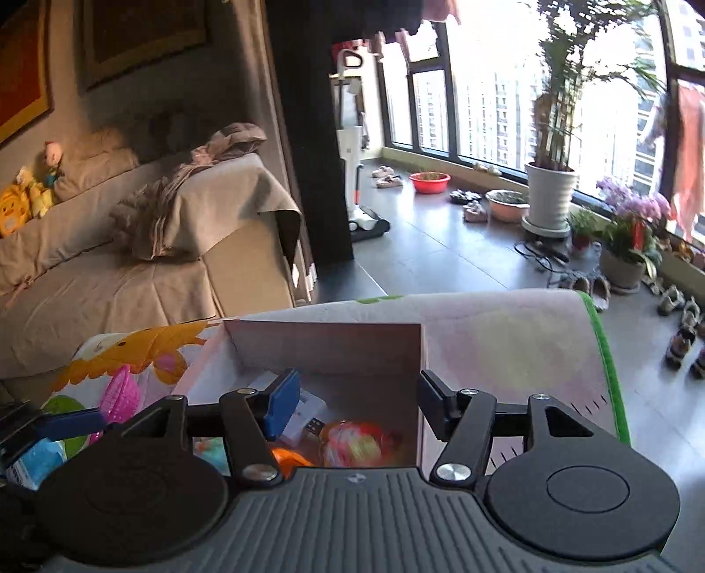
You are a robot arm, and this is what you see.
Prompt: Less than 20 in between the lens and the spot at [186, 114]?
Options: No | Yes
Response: No

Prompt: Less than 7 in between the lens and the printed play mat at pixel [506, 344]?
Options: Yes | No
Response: No

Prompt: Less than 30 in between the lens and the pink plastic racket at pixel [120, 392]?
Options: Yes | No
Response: Yes

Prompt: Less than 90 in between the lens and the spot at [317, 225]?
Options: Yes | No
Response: Yes

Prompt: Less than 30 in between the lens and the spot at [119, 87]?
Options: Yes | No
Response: No

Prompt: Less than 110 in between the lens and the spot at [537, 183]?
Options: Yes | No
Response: Yes

